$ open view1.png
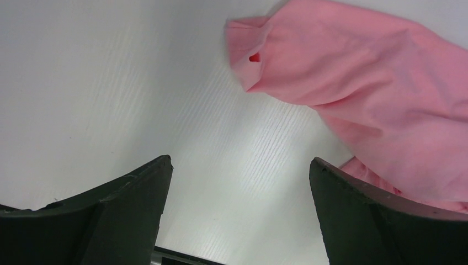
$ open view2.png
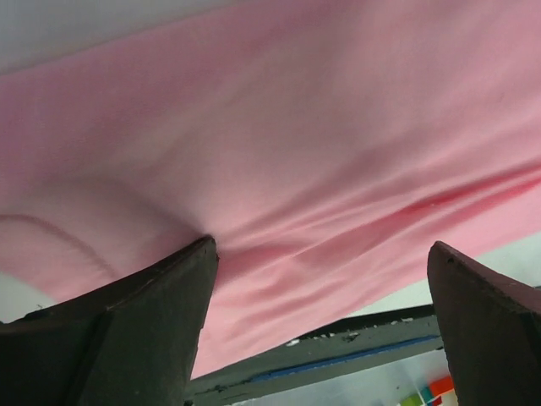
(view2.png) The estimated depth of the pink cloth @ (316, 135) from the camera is 13 cm.
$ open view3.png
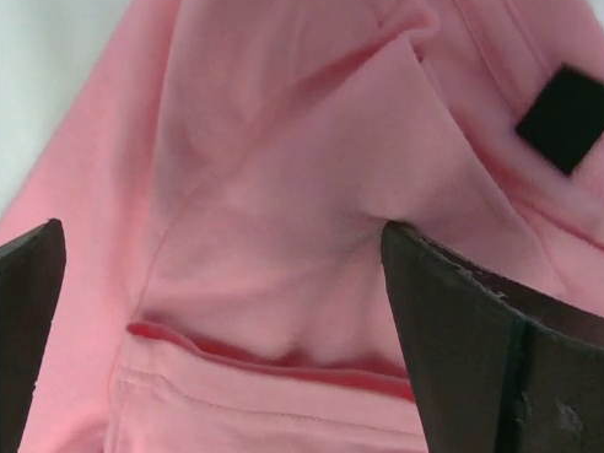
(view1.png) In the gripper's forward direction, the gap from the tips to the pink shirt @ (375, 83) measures 16 cm.
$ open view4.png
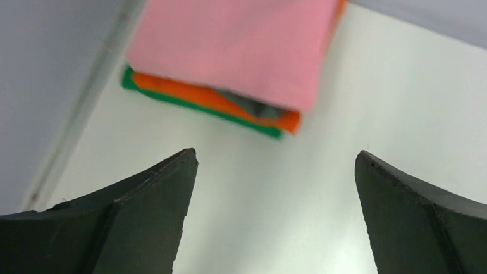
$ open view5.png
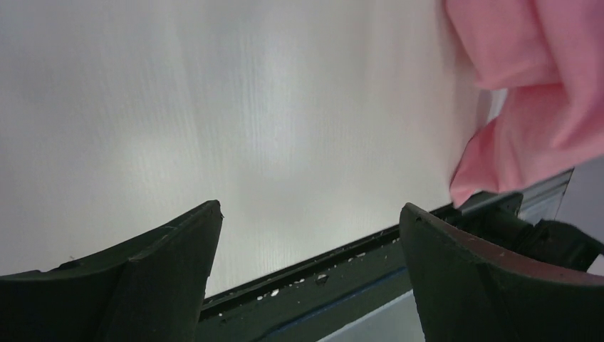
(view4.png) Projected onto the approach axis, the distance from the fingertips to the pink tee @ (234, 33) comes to 21 cm.
